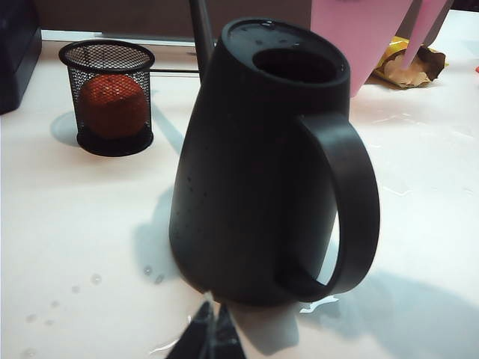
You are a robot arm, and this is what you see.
Q: Relative to the fingertips, is the kettle or the orange ball nearer?
A: kettle
